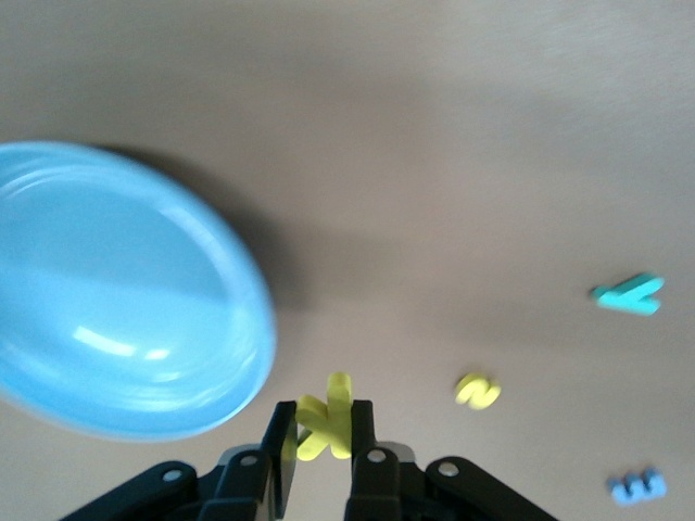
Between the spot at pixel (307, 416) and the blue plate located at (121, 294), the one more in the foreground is the spot at pixel (307, 416).
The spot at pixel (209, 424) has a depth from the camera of two hundred seventy-three millimetres.
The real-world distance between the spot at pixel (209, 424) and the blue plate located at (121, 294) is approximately one hundred millimetres.
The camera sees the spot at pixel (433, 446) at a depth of three hundred twelve millimetres.
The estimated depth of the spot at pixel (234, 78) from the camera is one hundred ninety-one millimetres.
